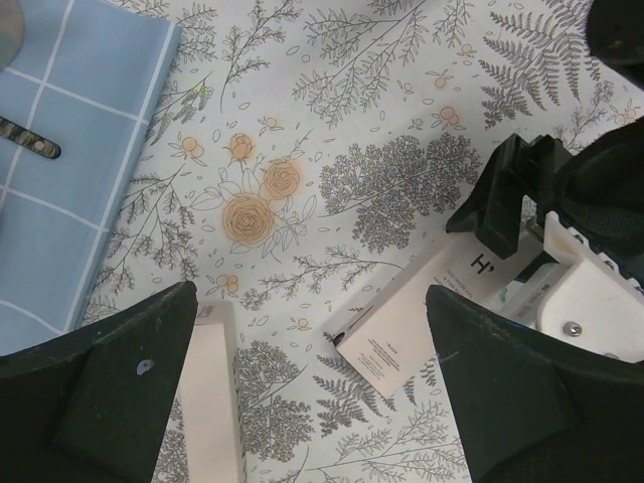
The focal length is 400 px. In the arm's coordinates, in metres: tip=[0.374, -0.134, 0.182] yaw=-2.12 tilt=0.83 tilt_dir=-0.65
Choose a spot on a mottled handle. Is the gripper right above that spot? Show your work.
Mottled handle: at (34, 145)
Going straight down, the gripper lands at: (291, 257)
Offset right in the image ≈ -0.184 m
Offset up in the image ≈ 0.081 m
Image right, in the arm's axes = (cos(yaw), sin(yaw)) = (cos(-2.12), sin(-2.12)) = (-0.522, -0.853)
Image up, in the arm's axes = (-sin(yaw), cos(yaw)) = (0.853, -0.522)
Move = offset right · image right + offset up · image up = -0.184 · (-0.522, -0.853) + 0.081 · (0.853, -0.522) = (0.165, 0.115) m
Target = tip + move = (0.374, -0.134) + (0.165, 0.115) = (0.539, -0.019) m
Distance to move = √(0.165² + 0.115²) = 0.201 m
Lined up (within 0.02 m)? 0.201 ≥ 0.02, so no
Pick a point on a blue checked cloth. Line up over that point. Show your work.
Blue checked cloth: at (86, 77)
Going straight down, the gripper lands at: (291, 257)
Offset right in the image ≈ -0.150 m
Offset up in the image ≈ 0.131 m
Image right, in the arm's axes = (cos(yaw), sin(yaw)) = (cos(-2.12), sin(-2.12)) = (-0.522, -0.853)
Image up, in the arm's axes = (-sin(yaw), cos(yaw)) = (0.853, -0.522)
Move = offset right · image right + offset up · image up = -0.150 · (-0.522, -0.853) + 0.131 · (0.853, -0.522) = (0.190, 0.060) m
Target = tip + move = (0.374, -0.134) + (0.190, 0.060) = (0.564, -0.074) m
Distance to move = √(0.190² + 0.060²) = 0.199 m
Lined up before moving (within 0.02 m)? 0.199 ≥ 0.02, so no
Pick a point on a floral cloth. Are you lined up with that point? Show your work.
Floral cloth: at (323, 131)
Going straight down, the gripper lands at: (291, 257)
Offset right in the image ≈ 0.025 m
Offset up in the image ≈ 0.097 m
Image right, in the arm's axes = (cos(yaw), sin(yaw)) = (cos(-2.12), sin(-2.12)) = (-0.522, -0.853)
Image up, in the arm's axes = (-sin(yaw), cos(yaw)) = (0.853, -0.522)
Move = offset right · image right + offset up · image up = 0.025 · (-0.522, -0.853) + 0.097 · (0.853, -0.522) = (0.070, -0.072) m
Target = tip + move = (0.374, -0.134) + (0.070, -0.072) = (0.444, -0.206) m
Distance to move = √(0.070² + (-0.072)²) = 0.100 m
Lined up (within 0.02 m)? 0.100 ≥ 0.02, so no
